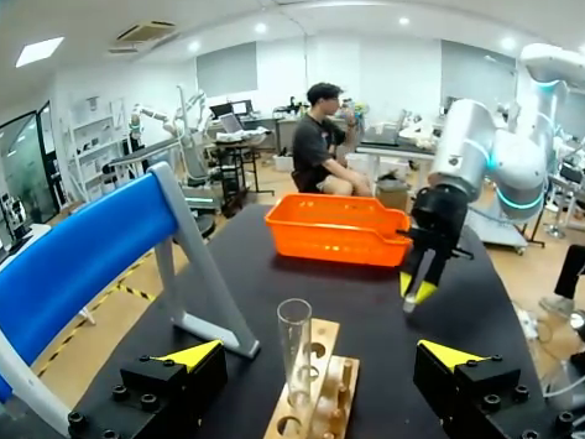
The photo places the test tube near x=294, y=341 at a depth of 0.15 m.
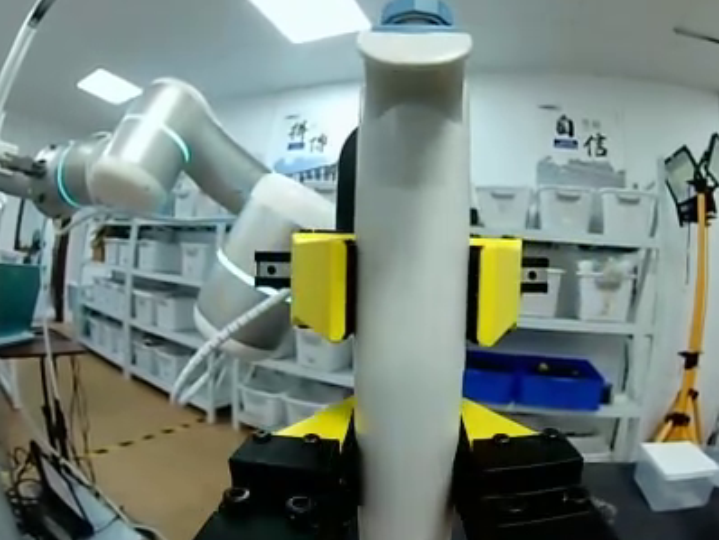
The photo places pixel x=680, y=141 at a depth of 1.74 m.
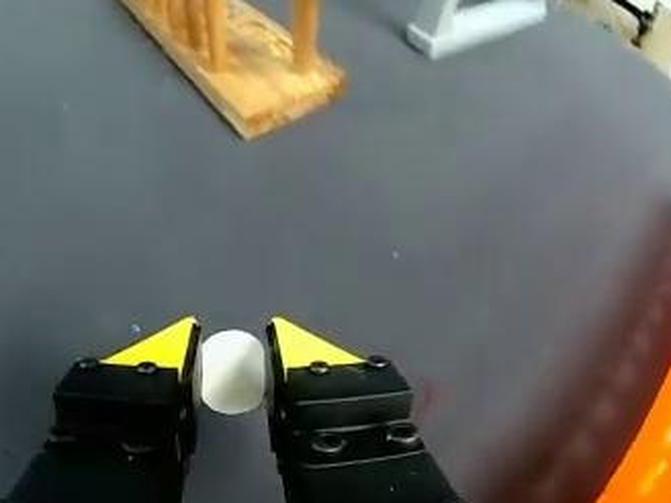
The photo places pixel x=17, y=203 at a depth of 0.17 m.
